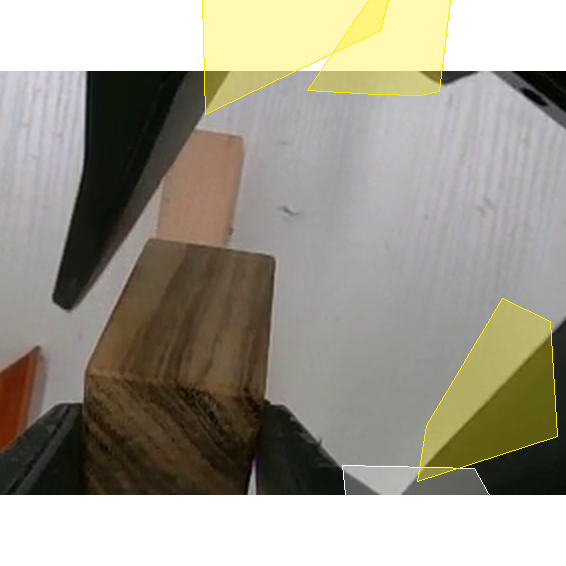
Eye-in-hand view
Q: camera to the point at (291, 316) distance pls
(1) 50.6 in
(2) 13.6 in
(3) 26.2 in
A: 2
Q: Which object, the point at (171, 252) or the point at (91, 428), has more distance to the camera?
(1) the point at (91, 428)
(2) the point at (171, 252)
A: 2
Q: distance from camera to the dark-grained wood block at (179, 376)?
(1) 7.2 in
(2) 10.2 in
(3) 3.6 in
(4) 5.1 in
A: 4
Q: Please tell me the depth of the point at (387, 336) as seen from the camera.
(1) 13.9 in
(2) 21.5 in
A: 1
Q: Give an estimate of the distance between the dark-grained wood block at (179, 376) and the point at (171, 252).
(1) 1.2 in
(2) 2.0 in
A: 2
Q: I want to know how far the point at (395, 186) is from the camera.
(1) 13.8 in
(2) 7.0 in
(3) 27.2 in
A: 1
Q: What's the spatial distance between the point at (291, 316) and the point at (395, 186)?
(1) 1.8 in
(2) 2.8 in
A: 2
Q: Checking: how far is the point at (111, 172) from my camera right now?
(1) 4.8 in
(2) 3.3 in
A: 1
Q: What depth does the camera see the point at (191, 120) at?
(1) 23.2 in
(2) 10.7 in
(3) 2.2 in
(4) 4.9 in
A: 4
